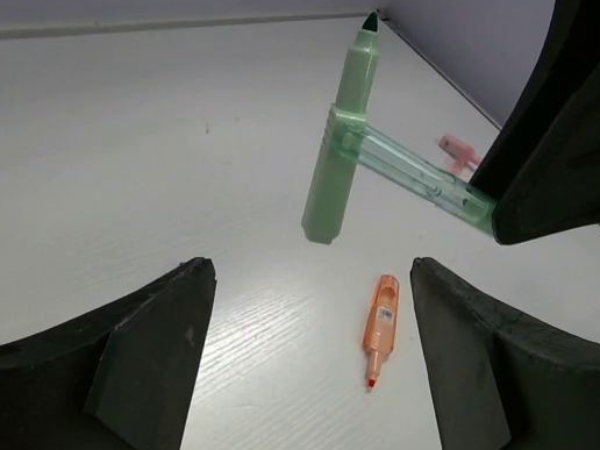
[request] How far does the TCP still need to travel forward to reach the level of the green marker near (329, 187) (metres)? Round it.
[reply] 0.02
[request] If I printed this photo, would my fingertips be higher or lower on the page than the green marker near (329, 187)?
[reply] lower
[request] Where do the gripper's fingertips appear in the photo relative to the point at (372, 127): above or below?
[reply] below
